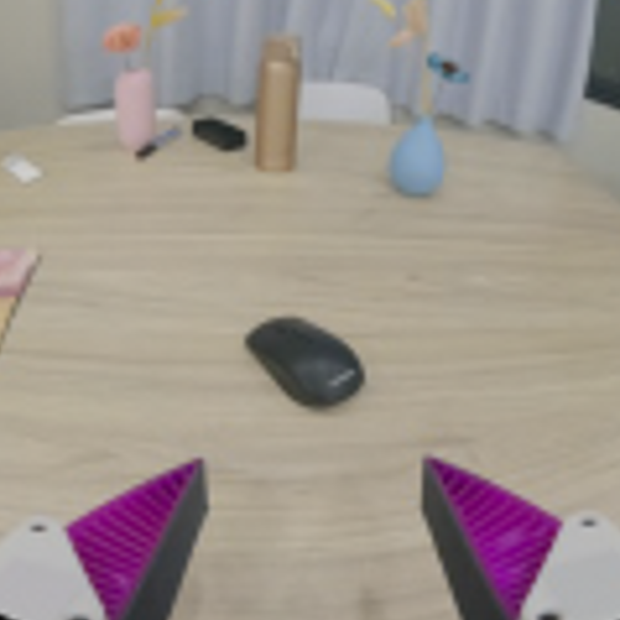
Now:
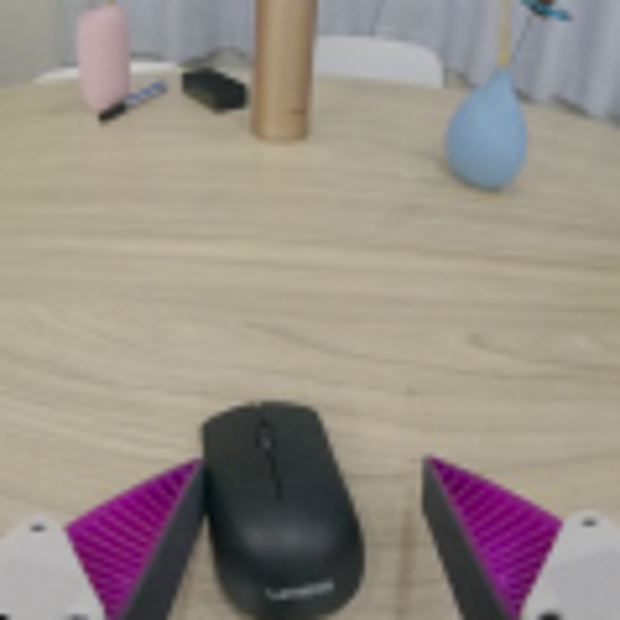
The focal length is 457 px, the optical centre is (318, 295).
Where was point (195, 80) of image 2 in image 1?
[202, 126]
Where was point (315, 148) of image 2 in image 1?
[300, 175]
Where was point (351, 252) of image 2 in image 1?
[334, 237]
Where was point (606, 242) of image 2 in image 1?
[506, 226]
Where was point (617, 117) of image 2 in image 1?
[544, 132]
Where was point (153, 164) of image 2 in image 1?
[193, 189]
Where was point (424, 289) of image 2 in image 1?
[379, 255]
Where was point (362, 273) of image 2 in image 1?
[341, 248]
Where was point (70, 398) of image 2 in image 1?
[188, 313]
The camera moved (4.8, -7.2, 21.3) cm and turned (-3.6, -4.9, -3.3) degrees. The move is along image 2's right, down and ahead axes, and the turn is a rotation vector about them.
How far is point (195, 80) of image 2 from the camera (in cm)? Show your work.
In image 1: (202, 126)
Lens distortion: too large to triangulate
Depth by eye ≈ 56.8 cm
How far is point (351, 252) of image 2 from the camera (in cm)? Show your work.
In image 1: (334, 237)
Lens distortion: small
Corrected for the turn = (334, 237) rotated by (3.6, 4.9, 3.3) degrees = (378, 209)
Disparity in y = 209 - 252 = -43 px
Pixels from centre = 209 - 295 = -86 px
Depth = (focal length * move down - pixels from centre * move ahead) / disparity = (457 * (-7.2) - (-86) * 21.3) / (-43) = (-3290.4 - (-1831.8)) / (-43) = -1458.6 / (-43) = 33.9 cm
